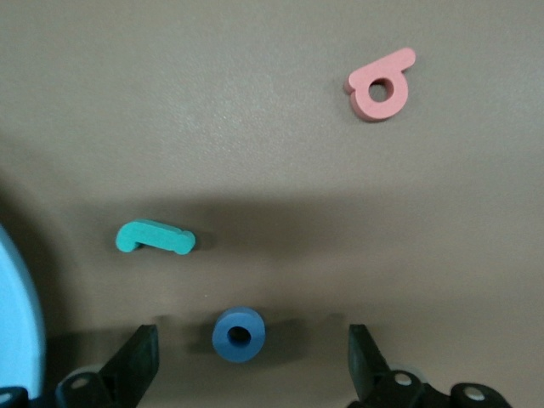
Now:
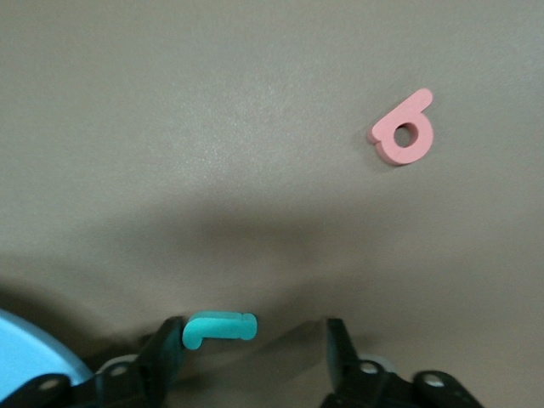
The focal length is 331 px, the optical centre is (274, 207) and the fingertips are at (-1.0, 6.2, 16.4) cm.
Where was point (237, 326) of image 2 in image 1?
[173, 239]
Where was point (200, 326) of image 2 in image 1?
[135, 230]
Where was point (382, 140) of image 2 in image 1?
[356, 90]
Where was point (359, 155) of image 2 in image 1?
[330, 101]
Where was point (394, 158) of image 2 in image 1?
[366, 111]
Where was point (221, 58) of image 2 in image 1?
out of view
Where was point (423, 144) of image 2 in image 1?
[397, 103]
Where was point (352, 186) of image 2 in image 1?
[318, 131]
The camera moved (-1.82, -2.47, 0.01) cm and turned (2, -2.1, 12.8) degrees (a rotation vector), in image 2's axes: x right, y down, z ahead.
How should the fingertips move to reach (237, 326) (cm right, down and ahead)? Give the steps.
Same point in image 1: (173, 239)
Lens distortion: small
Without the rotation = (173, 239) rotated by (-2, 2.1, -12.8) degrees = (196, 270)
Disparity in y = 270 − 326 = -56 px
Pixels from centre = 270 − 207 = 63 px
Depth = (focal length × move down − pixels from centre × move ahead) ÷ disparity = (331 × (-2.47) − 63 × 0.01) ÷ (-56) = (-817.57 − 0.63) ÷ (-56) = -818.2 ÷ (-56) = 14.6 cm
Right of the camera = (x − centre x) × depth ÷ focal length = (237 − 274) × 14.6 ÷ 331 = -1.6 cm
Down from the camera = (y − centre y) × depth ÷ focal length = (326 − 207) × 14.6 ÷ 331 = 5.2 cm
Offset = (right, down, depth) − fingertips = (-1.6, 5.2, 14.6) − (-1.0, 6.2, 16.4) = (-0.6, -1.0, -1.8) cm
Would closing now pinch that exact spot? maybe
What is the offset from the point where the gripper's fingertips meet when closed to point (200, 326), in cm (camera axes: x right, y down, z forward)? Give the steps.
Same point in image 1: (135, 230)
Lens distortion: small
Without the rotation = (135, 230) rotated by (-2, 2.1, -12.8) degrees = (158, 270)
Disparity in y = 270 − 326 = -56 px
Pixels from centre = 270 − 207 = 63 px
Depth = (focal length × move down − pixels from centre × move ahead) ÷ disparity = (331 × (-2.47) − 63 × 0.01) ÷ (-56) = (-817.57 − 0.63) ÷ (-56) = -818.2 ÷ (-56) = 14.6 cm
Right of the camera = (x − centre x) × depth ÷ focal length = (200 − 274) × 14.6 ÷ 331 = -3.3 cm
Down from the camera = (y − centre y) × depth ÷ focal length = (326 − 207) × 14.6 ÷ 331 = 5.2 cm
Offset = (right, down, depth) − fingertips = (-3.3, 5.2, 14.6) − (-1.0, 6.2, 16.4) = (-2.3, -1.0, -1.8) cm
Would closing now pinch that exact spot? maybe
